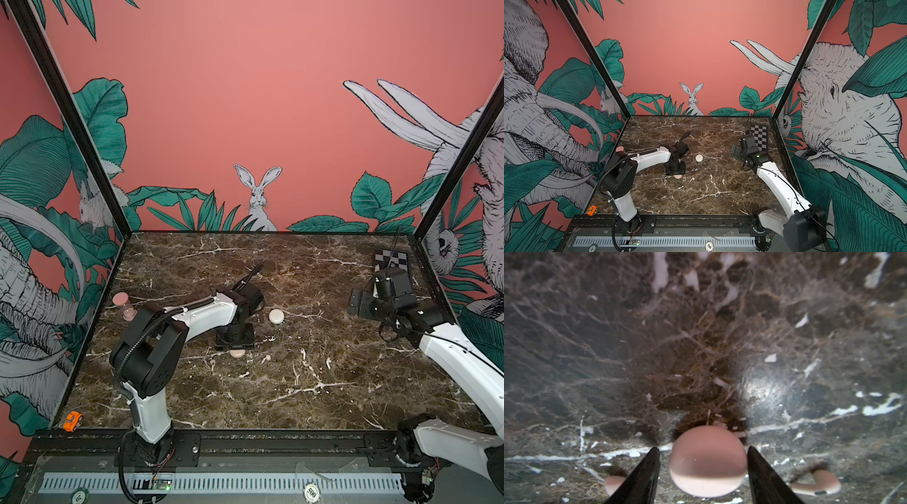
Question: Is the fingertip distance to the pink round charging case located at (707, 461) shorter than 0.32 inches? Answer yes or no.
Answer: No

